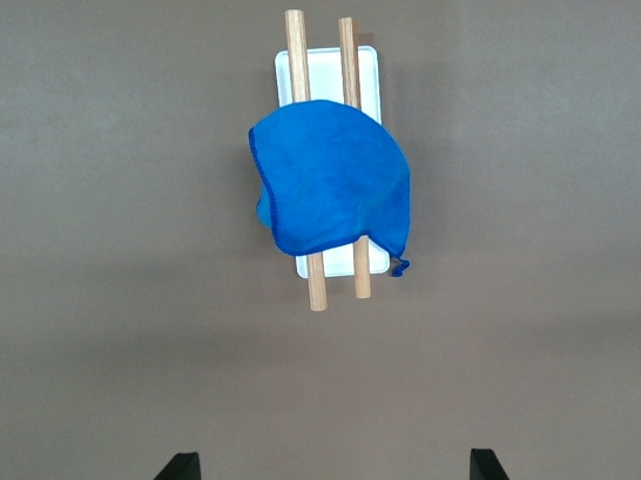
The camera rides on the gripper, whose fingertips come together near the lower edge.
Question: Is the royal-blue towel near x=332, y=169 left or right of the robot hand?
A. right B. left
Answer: B

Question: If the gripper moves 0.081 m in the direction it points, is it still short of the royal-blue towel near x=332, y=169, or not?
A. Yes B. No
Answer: A

